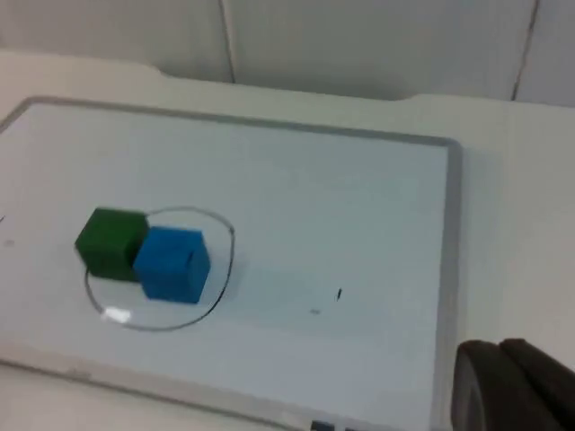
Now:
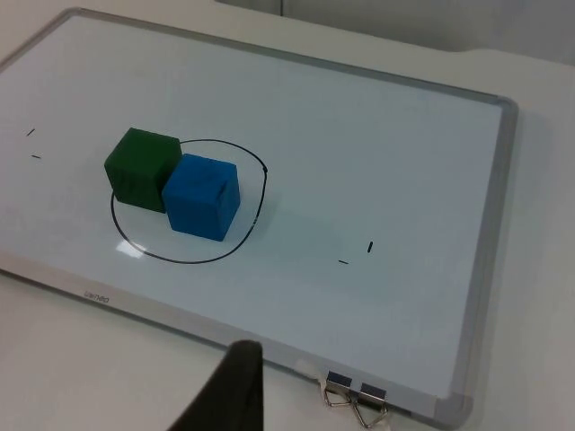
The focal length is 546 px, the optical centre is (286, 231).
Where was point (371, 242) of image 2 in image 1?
[340, 290]
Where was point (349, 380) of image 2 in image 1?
[333, 427]
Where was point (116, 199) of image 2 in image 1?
[90, 275]
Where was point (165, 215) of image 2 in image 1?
[139, 284]
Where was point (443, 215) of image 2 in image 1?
[404, 254]
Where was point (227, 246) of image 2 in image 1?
[202, 308]
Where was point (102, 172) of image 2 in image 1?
[74, 250]
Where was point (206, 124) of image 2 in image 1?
[171, 193]
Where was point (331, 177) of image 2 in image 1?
[295, 230]
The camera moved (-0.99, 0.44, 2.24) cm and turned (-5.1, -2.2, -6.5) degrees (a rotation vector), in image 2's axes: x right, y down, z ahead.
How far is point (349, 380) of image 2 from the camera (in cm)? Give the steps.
Same point in image 1: (333, 427)
Lens distortion: small
With the camera's turn undone = (333, 427) rotated by (5.1, 2.2, 6.5) degrees = (333, 379)
Shift in x = 333 - 349 = -16 px
Pixels from centre = 333 - 286 = 47 px
Depth = (focal length · move right - pixels from centre · move ahead) / shift = (546 · (-0.99) - 47 · 2.24) / (-16) = (-540.54 - 105.28) / (-16) = -645.82 / (-16) = 40.4 cm
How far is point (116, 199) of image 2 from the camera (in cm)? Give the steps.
Same point in image 1: (90, 275)
Lens distortion: small
With the camera's turn undone = (90, 275) rotated by (5.1, 2.2, 6.5) degrees = (113, 205)
Shift in y = 205 - 199 = 6 px, too small to triangulate
Estimated depth ≈ 51.4 cm
